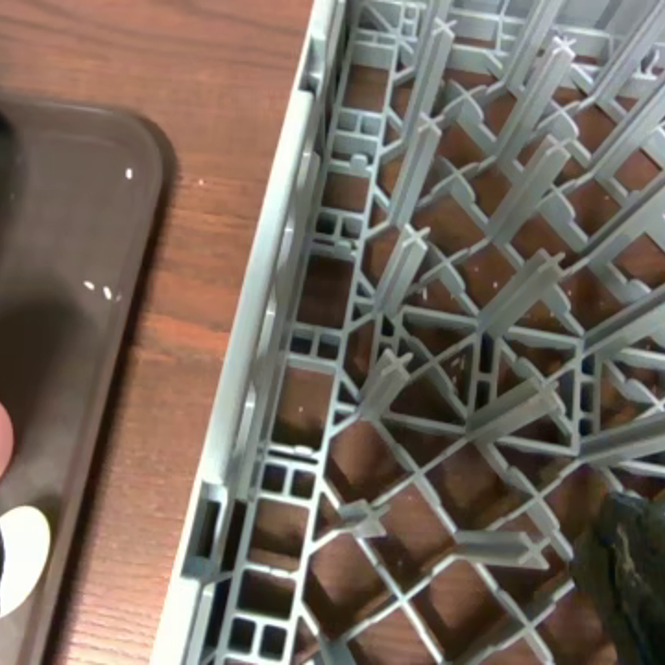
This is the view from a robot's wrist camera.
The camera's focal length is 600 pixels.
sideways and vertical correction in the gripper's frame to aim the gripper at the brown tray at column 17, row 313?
14.3 cm to the left, 5.2 cm down
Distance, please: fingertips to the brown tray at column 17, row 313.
26.7 cm
